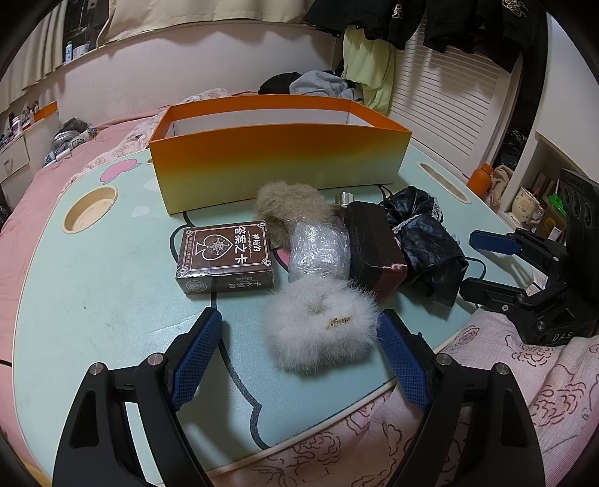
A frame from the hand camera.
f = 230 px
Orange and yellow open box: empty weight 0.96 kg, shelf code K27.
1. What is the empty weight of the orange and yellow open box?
0.96 kg
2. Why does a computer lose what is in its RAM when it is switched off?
Ordinary RAM needs constant power to hold its data, so the contents vanish when the power goes off.
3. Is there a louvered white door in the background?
Yes, there is.
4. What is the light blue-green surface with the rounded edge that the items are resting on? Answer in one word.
Table
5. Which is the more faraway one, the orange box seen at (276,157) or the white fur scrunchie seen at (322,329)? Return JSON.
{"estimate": "orange box"}
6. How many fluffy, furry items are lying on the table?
There are two fluffy items on the table.
